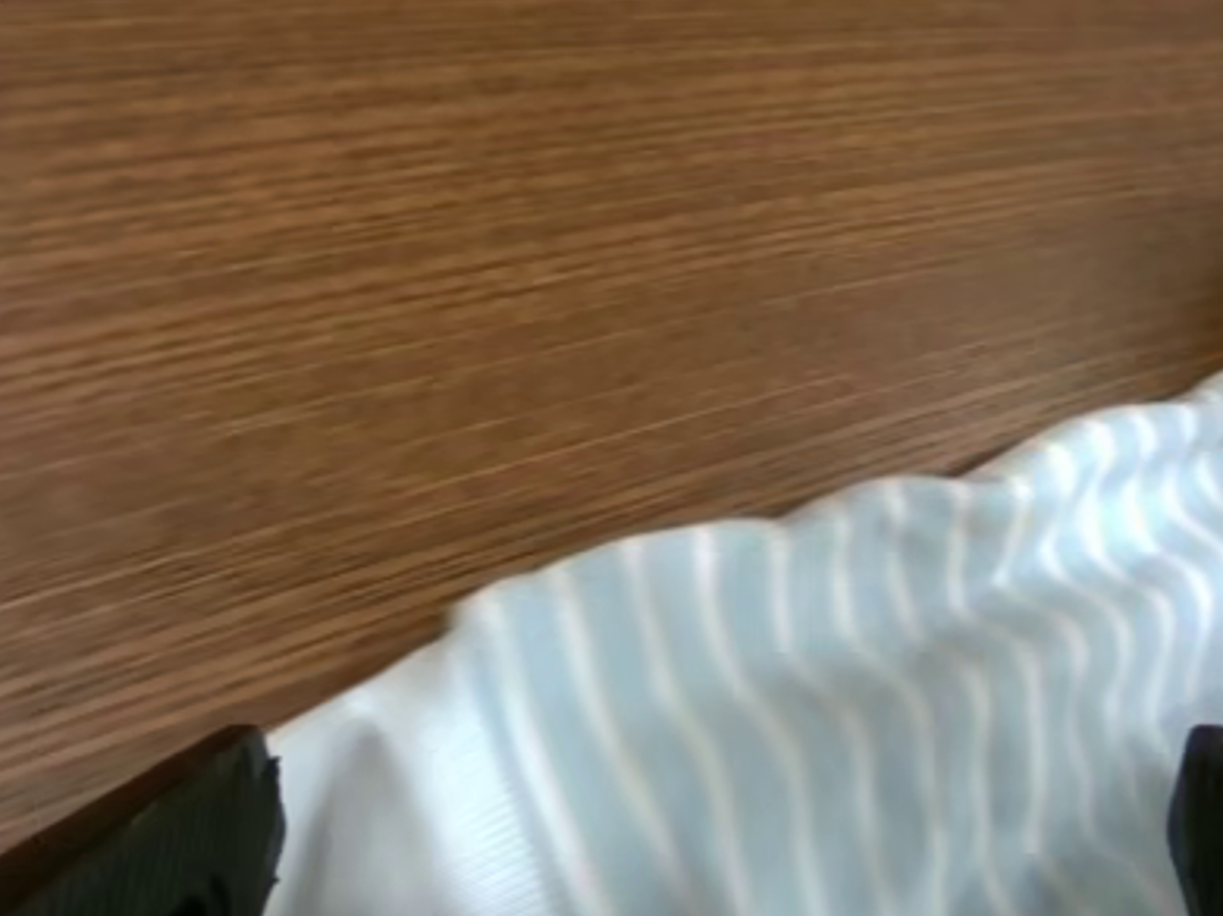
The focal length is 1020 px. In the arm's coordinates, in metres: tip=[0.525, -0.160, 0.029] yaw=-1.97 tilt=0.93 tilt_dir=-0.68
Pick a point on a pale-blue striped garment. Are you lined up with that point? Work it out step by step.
Pale-blue striped garment: at (841, 710)
Spot straight below the gripper: (623, 801)
Gap right in the picture ≈ 0.031 m
Gap up in the picture ≈ 0.012 m
Picture right, in the arm's axes = (cos(yaw), sin(yaw)) = (cos(-1.97), sin(-1.97)) = (-0.389, -0.921)
Picture up, in the arm's axes = (-sin(yaw), cos(yaw)) = (0.921, -0.389)
Move = gap right × picture right + gap up × picture up = 0.031 × (-0.389, -0.921) + 0.012 × (0.921, -0.389) = (-0.001, -0.033) m
Goal = tip + move = (0.525, -0.160) + (-0.001, -0.033) = (0.524, -0.193) m
Length of the move = √((-0.001)² + (-0.033)²) = 0.033 m
Lined up (within 0.02 m)? 0.033 ≥ 0.02, so no
